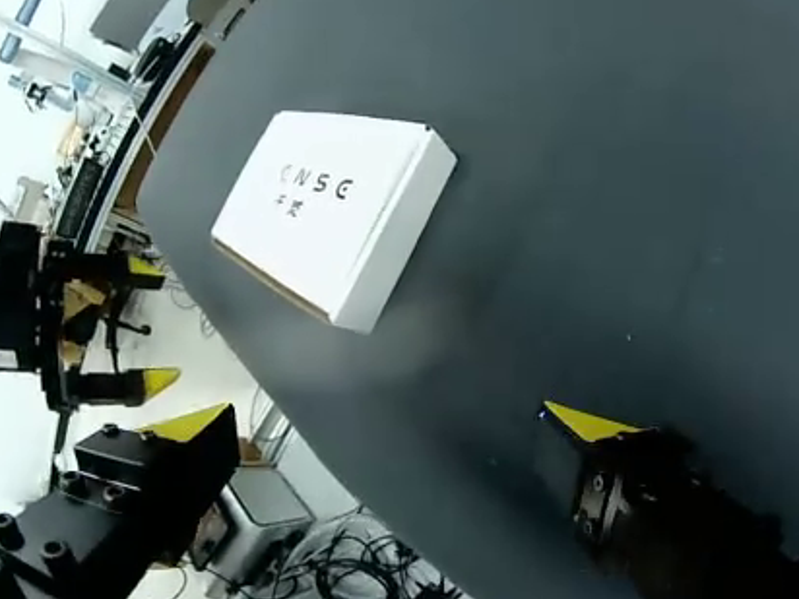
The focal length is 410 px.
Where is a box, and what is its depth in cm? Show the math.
Pixel: (336, 216)
Opposite edges: (285, 293), (373, 118)
Size in pixels = √((373 - 285)² + (293 - 118)²) = 196 px
Actual size ≈ 13.7 cm
Depth = focal length × actual size / size in pixels = 410 × 13.7 / 196 = 28.7 cm
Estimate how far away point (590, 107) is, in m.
0.231
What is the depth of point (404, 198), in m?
0.254
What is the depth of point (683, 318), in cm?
16.8
